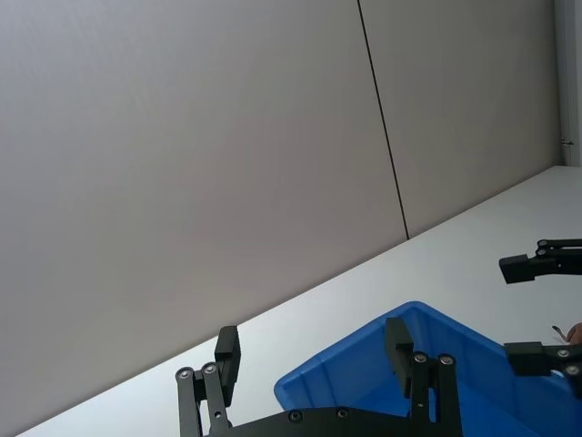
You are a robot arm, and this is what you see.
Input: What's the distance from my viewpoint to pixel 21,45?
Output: roughly 41.0 cm
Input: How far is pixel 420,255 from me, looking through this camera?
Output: roughly 60.7 cm
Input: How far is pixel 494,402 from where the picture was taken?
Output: roughly 31.7 cm
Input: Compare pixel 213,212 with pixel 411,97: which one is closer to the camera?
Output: pixel 213,212
